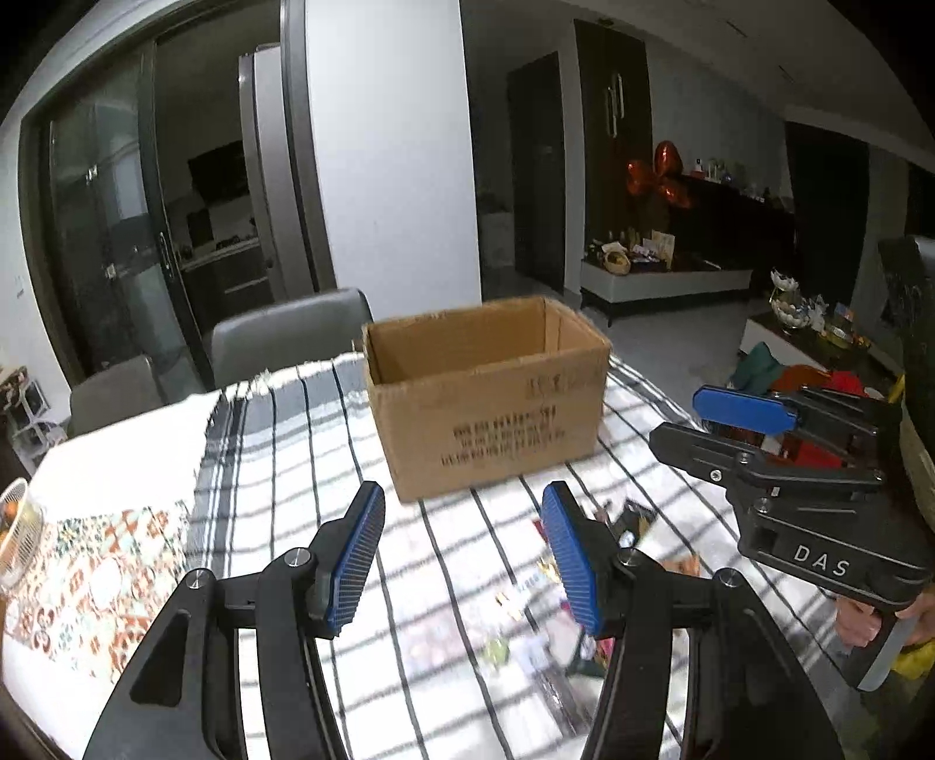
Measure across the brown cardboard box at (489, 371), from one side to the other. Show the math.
Physical size ≈ 20.1 cm
Opposite edges: (474, 308), (514, 474)
Size in pixels = sqrt((514 - 474)^2 + (474 - 308)^2) = 171 px
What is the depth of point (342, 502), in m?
0.384
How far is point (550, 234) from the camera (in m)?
2.777
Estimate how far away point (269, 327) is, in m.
0.664
